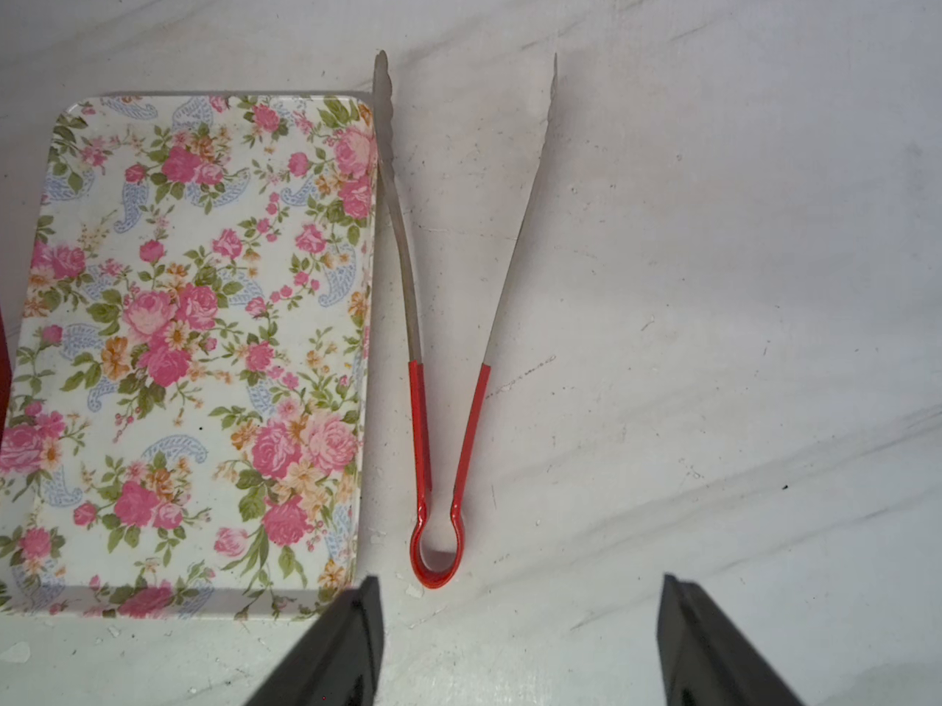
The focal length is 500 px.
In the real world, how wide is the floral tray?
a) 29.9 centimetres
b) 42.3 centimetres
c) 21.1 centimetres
c)

